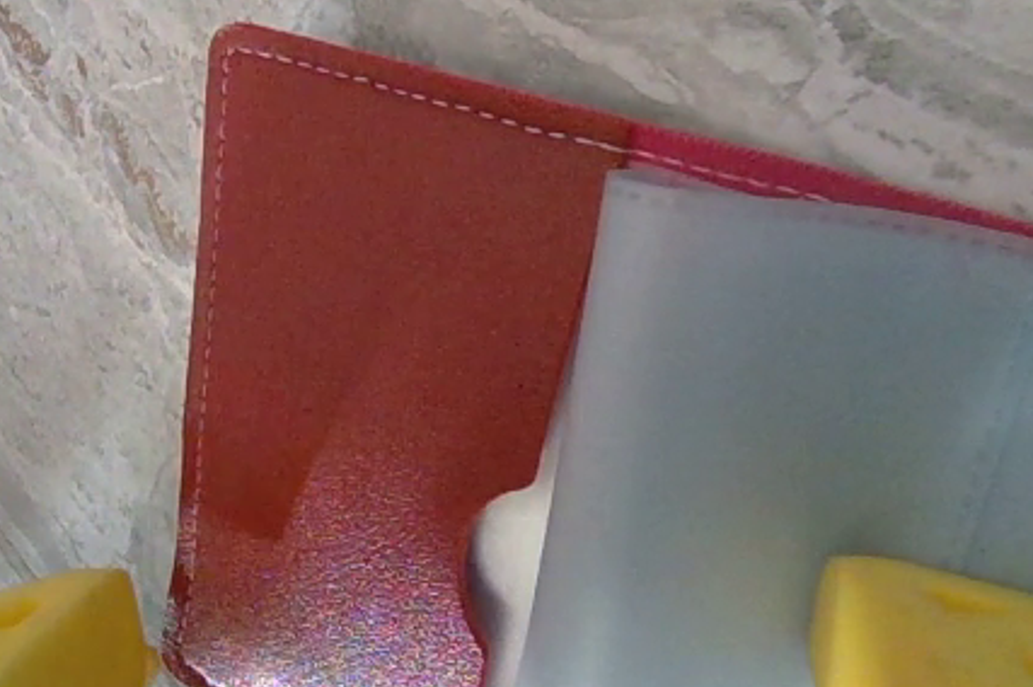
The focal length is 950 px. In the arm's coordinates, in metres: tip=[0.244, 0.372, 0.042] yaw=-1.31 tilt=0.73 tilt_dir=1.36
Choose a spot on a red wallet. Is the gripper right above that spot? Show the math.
Red wallet: at (400, 211)
Where the gripper would land: (534, 572)
Gap right in the image ~ -0.021 m
Gap up in the image ~ 0.038 m
Image right, in the arm's axes = (cos(yaw), sin(yaw)) = (cos(-1.31), sin(-1.31)) = (0.258, -0.966)
Image up, in the arm's axes = (-sin(yaw), cos(yaw)) = (0.966, 0.258)
Move = gap right * image right + gap up * image up = -0.021 * (0.258, -0.966) + 0.038 * (0.966, 0.258) = (0.031, 0.030) m
Target = tip + move = (0.244, 0.372) + (0.031, 0.030) = (0.275, 0.402) m
Distance to move = sqrt(0.031**2 + 0.030**2) = 0.043 m
Lined up (within 0.02 m)? 0.043 >= 0.02, so no
